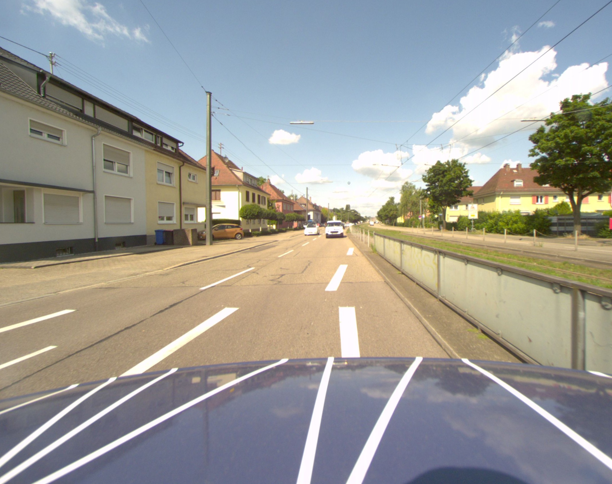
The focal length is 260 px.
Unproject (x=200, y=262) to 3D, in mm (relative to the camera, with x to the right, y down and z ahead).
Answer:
(-4665, 875, 12369)

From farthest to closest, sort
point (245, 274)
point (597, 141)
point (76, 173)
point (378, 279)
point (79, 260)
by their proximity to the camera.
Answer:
point (597, 141)
point (76, 173)
point (79, 260)
point (245, 274)
point (378, 279)

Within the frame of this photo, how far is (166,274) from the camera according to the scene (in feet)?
33.0

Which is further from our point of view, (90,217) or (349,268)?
(90,217)

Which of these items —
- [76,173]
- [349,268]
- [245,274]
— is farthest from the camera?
[76,173]

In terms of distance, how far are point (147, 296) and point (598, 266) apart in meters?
14.4

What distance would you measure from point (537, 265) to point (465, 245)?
782 centimetres

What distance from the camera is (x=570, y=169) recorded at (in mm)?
18861

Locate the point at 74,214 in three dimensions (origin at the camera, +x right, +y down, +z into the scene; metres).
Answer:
(-11.30, -1.42, 14.06)

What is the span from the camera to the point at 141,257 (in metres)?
14.0

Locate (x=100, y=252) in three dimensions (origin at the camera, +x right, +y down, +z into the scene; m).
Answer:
(-11.01, 0.49, 15.47)

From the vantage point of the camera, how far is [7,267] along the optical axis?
11.3m

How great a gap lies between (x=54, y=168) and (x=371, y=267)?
1493 cm

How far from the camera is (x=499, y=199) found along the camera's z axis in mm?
39419

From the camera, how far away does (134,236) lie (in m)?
17.8

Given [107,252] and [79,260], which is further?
[107,252]

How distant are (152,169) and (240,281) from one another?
15296 mm

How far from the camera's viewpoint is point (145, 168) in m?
18.5

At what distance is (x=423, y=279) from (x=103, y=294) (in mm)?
8060

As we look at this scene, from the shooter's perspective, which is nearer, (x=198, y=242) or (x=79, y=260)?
(x=79, y=260)

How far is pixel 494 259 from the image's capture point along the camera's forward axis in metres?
11.6

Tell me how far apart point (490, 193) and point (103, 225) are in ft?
164

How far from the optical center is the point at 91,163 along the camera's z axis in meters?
14.7
